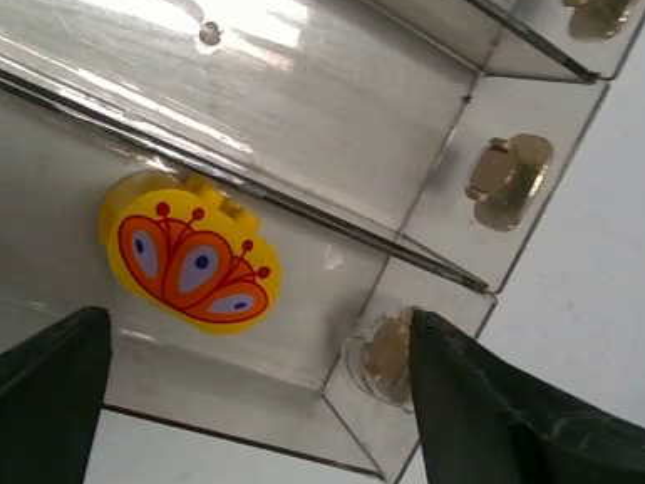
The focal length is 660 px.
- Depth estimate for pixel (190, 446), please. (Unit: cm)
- 27.8 centimetres
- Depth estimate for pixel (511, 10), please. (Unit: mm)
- 279 millimetres
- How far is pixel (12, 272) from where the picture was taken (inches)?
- 9.0 inches
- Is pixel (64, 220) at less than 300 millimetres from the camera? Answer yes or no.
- yes
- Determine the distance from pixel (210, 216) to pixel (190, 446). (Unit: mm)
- 117 millimetres
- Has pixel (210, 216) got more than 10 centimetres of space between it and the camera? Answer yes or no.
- yes
